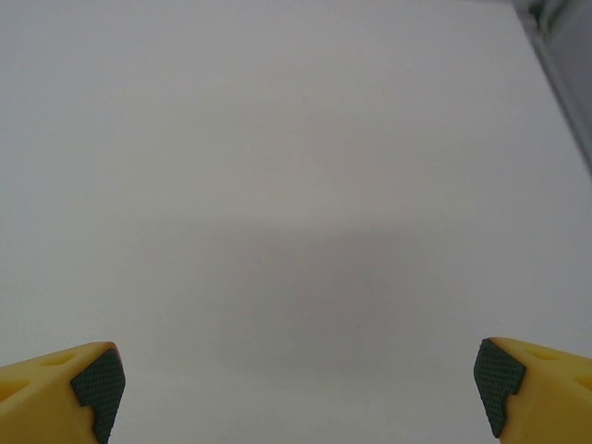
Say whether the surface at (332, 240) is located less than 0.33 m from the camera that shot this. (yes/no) Yes
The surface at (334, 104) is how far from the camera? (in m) It's roughly 0.291 m from the lens.
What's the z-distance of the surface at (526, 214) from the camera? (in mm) Depth: 259 mm.
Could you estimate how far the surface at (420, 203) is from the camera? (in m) Around 0.255 m.
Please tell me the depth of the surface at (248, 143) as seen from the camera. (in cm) 26.3 cm or so.
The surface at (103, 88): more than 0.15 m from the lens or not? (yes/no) Yes
